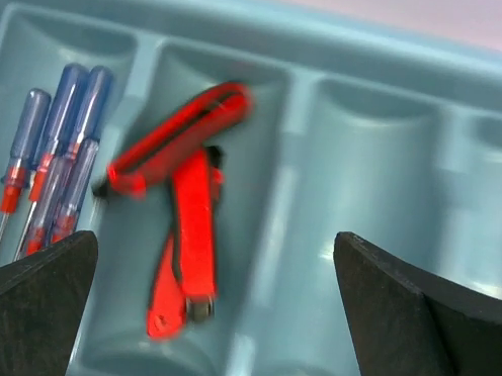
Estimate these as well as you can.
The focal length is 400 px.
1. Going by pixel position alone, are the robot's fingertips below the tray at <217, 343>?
No.
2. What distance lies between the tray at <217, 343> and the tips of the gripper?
17.5 centimeters.
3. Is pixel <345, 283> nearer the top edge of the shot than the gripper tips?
No.
